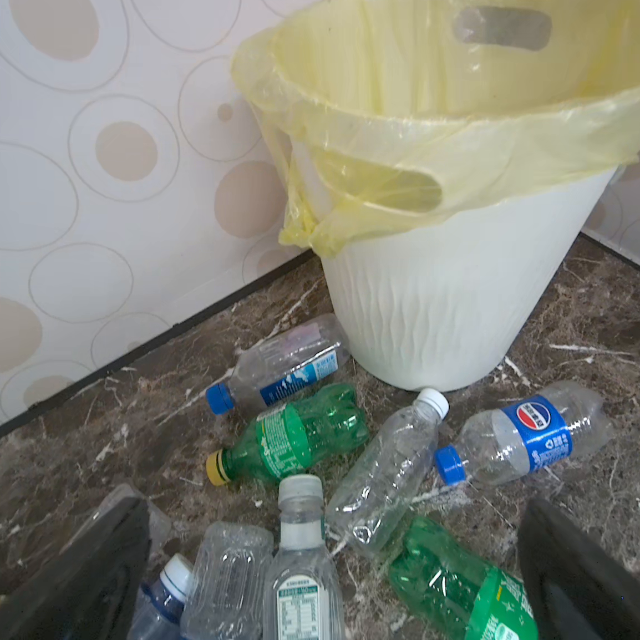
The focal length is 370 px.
To correct an aim that landed on the green bottle near (314,428) when the yellow cap near (214,467) was the target, which way in the image should it move, left or right?
A. left
B. right
Answer:
A. left
To push the green bottle near (314,428) closer to the yellow cap near (214,467), which way in the camera image should the gripper shove it, right or left?
A. right
B. left
Answer:
B. left
If this image loads line by line from the bottom up, which of the green-and-white label near (303,604) or the green bottle near (314,428) appears on screen first?
A. the green-and-white label
B. the green bottle
Answer:
A. the green-and-white label
